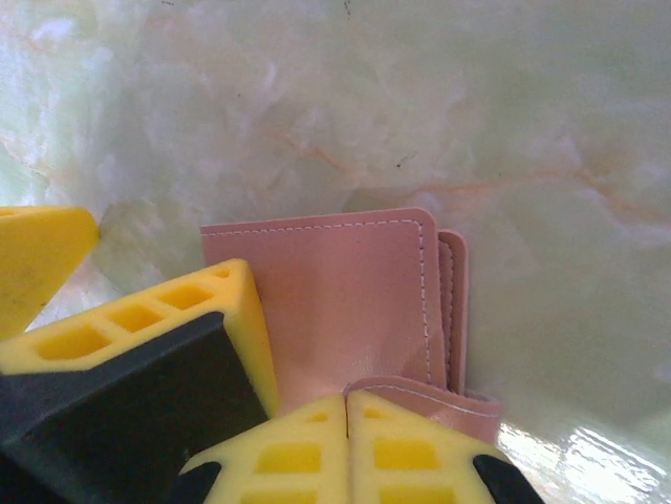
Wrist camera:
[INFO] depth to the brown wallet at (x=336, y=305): 11 centimeters.
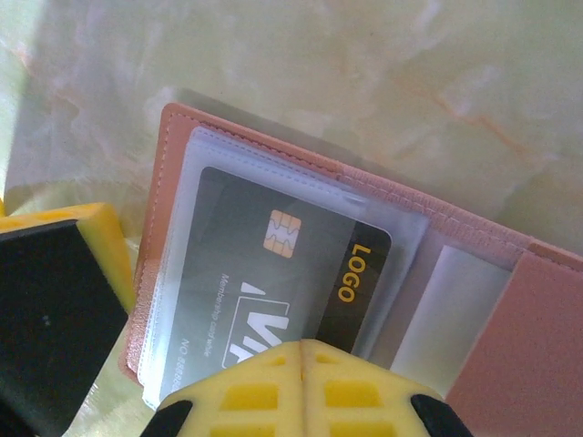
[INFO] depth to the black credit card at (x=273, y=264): 10 centimeters.
